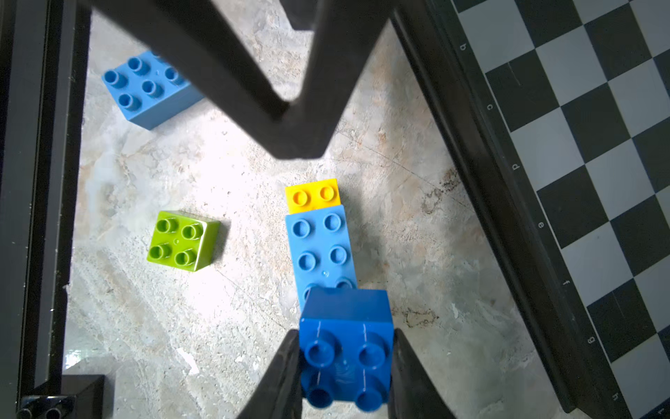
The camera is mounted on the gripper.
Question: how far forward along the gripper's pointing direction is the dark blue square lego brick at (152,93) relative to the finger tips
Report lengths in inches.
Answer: It's 3.9 inches.

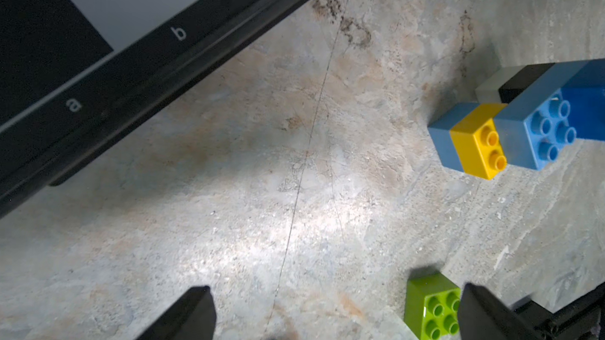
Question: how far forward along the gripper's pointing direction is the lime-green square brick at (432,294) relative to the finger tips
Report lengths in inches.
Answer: It's 2.6 inches.

